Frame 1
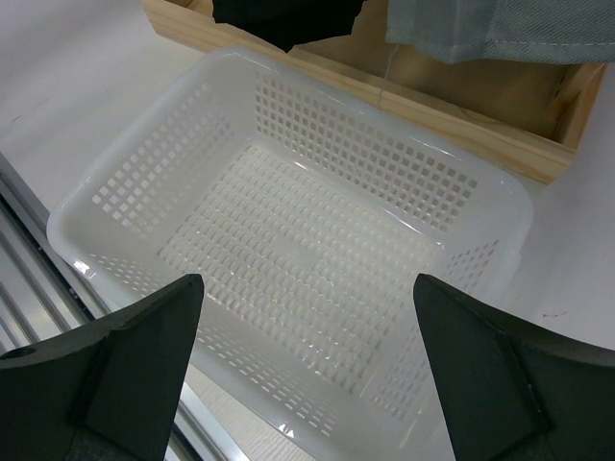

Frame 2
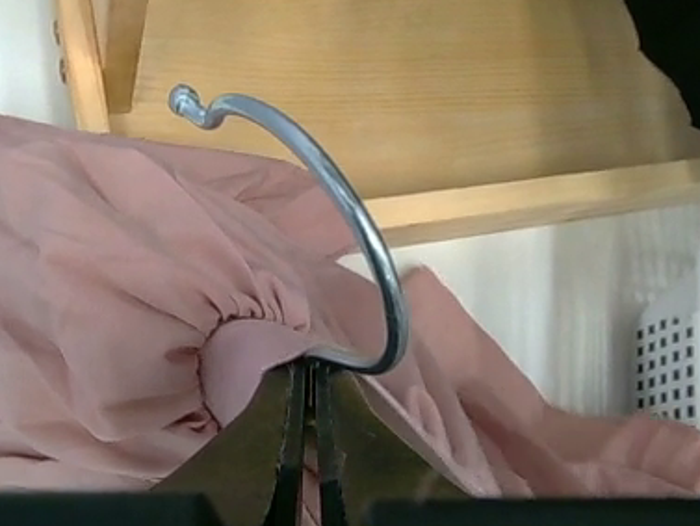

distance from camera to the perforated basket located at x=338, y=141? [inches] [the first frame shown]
approximately 15.3 inches
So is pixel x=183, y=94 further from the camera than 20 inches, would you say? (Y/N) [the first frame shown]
N
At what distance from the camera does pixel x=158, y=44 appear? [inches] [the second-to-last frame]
approximately 21.2 inches
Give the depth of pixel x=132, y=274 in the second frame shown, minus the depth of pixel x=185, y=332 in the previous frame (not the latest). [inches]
3.3 inches
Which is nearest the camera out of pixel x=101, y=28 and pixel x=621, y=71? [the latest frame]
pixel x=101, y=28
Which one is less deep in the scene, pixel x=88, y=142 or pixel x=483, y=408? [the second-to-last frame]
pixel x=483, y=408
